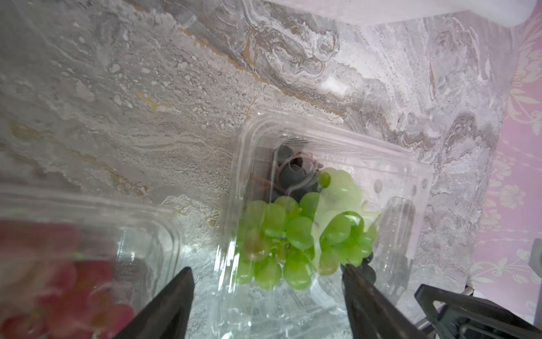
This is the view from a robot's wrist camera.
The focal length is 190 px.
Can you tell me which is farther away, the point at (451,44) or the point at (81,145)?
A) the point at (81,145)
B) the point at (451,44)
B) the point at (451,44)

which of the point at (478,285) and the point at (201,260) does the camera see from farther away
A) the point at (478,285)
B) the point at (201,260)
A) the point at (478,285)

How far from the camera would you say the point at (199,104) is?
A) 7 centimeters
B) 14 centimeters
B) 14 centimeters

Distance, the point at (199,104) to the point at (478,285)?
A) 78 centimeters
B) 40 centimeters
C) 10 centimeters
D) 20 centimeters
A) 78 centimeters

